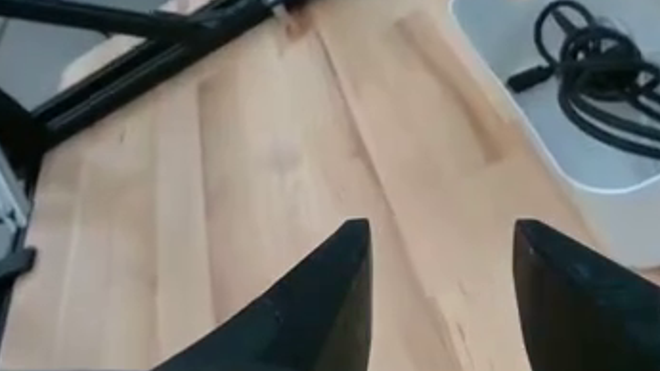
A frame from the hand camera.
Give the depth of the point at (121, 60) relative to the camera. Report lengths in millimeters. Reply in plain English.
The estimated depth of the point at (121, 60) from the camera is 700 millimeters.
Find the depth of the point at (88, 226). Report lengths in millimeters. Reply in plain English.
The depth of the point at (88, 226) is 565 millimeters.
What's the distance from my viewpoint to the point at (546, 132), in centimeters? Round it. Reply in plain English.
In this image, the depth of the point at (546, 132) is roughly 37 centimeters.
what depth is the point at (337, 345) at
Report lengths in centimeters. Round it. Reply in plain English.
The camera sees the point at (337, 345) at a depth of 7 centimeters.
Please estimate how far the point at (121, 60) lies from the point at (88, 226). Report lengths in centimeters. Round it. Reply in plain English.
The vector from the point at (121, 60) to the point at (88, 226) has a length of 22 centimeters.
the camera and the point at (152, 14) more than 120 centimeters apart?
no
